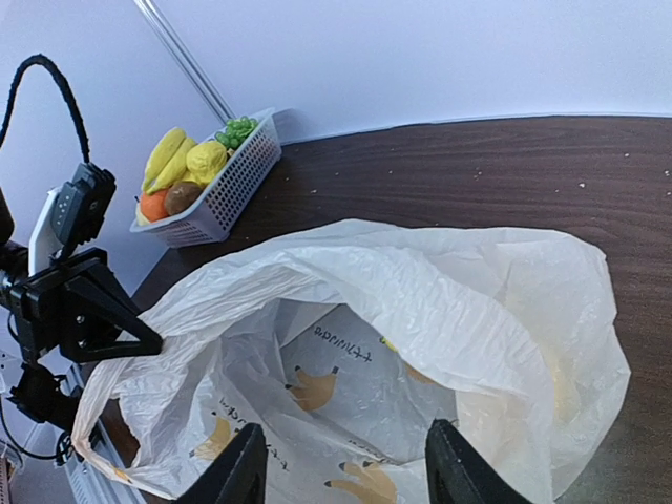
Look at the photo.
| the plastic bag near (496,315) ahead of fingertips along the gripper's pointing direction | 0.064m |
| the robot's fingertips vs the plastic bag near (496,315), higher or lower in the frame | Lower |
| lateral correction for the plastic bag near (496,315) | Right |
